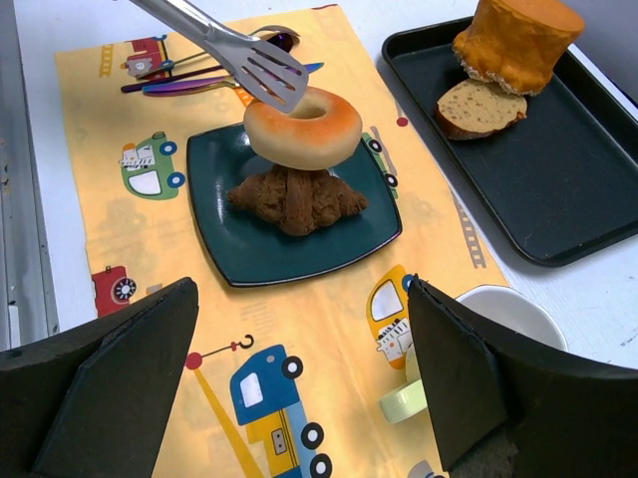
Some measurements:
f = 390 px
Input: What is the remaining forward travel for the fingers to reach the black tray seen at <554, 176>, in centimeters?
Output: 25.5 centimeters
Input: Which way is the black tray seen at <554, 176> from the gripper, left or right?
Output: right
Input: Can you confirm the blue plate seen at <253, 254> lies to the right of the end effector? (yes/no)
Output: no
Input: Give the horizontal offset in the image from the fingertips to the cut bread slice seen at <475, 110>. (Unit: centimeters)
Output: 18.1 centimeters to the right
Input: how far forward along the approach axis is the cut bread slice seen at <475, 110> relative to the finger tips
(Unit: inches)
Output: 12.4 inches
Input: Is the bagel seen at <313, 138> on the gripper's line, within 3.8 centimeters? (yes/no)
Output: no
